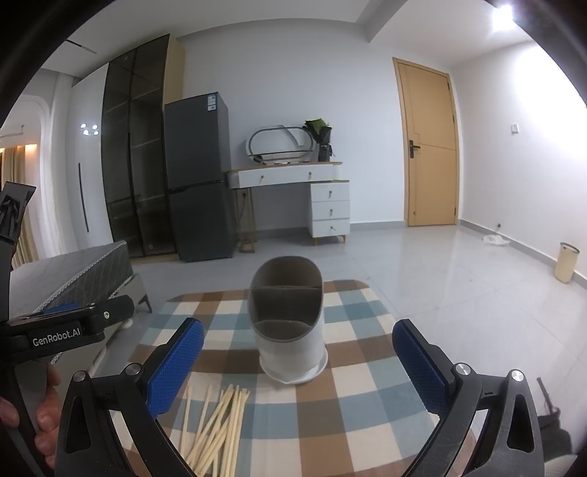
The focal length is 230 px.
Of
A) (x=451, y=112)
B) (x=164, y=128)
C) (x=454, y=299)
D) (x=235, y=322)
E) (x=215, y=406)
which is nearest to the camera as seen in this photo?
(x=215, y=406)

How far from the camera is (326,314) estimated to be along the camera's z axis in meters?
0.492

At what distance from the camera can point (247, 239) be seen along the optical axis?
220.0cm

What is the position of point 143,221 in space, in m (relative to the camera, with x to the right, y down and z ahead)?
(-1.422, -0.305, 1.691)

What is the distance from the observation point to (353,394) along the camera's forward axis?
0.286 meters

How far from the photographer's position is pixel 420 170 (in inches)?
88.32

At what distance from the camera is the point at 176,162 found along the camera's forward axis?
4.863 ft

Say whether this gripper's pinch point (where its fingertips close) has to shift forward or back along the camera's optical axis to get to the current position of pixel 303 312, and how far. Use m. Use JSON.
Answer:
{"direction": "forward", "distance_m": 0.197}

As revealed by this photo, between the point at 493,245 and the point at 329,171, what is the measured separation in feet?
6.156

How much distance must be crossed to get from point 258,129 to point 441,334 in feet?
7.147

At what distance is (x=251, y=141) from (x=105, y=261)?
1.685 meters

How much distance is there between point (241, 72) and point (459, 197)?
3012mm

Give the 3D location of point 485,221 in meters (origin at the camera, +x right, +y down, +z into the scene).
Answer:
(2.254, -0.398, 2.038)

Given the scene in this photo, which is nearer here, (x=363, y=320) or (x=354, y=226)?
(x=363, y=320)

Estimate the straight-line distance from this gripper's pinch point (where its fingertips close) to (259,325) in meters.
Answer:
0.188

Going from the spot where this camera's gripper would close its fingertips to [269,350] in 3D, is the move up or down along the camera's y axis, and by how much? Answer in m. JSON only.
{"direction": "down", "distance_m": 0.095}

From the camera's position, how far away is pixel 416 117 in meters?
2.008

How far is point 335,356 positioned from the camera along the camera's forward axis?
1.210 ft

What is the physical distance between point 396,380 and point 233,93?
2466mm

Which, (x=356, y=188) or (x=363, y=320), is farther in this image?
(x=356, y=188)

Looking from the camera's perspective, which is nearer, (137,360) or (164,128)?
(137,360)

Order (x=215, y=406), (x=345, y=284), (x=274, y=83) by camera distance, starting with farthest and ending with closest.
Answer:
(x=274, y=83)
(x=345, y=284)
(x=215, y=406)

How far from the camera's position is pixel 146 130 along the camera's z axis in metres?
1.405

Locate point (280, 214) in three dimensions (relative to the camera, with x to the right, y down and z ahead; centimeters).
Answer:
(-19.0, -41.0, 228.5)

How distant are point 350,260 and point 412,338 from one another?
1.592 m

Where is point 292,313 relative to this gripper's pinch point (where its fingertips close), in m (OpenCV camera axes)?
(-0.012, 0.051, 0.200)

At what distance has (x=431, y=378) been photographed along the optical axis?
66mm
